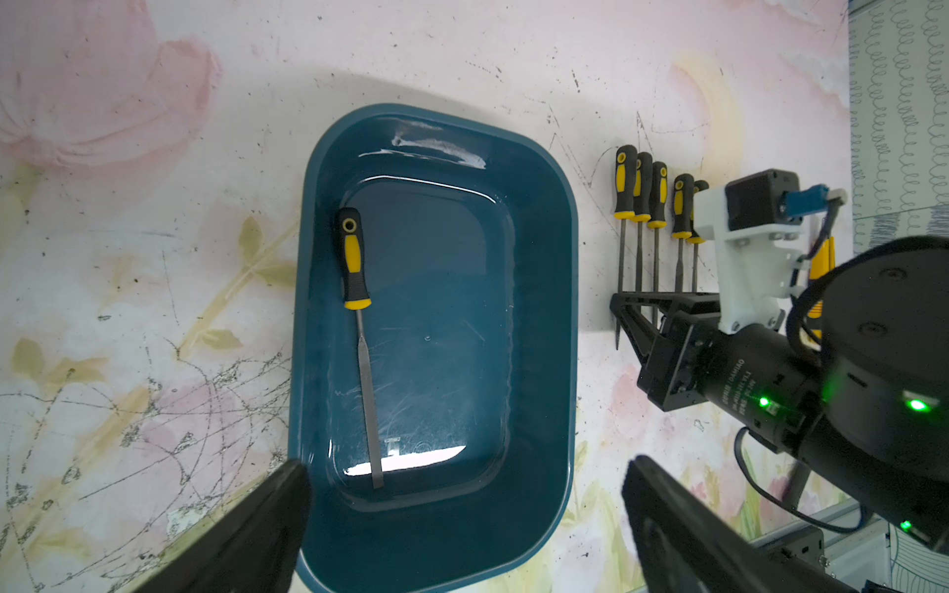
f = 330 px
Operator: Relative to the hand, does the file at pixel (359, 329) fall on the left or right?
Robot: left
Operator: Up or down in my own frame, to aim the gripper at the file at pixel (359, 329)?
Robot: down
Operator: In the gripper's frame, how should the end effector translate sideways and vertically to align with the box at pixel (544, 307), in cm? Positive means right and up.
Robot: [5.6, -3.2]
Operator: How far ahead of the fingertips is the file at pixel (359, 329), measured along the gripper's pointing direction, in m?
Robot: 0.126
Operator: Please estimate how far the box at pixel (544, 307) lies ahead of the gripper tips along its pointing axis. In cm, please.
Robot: 14.7
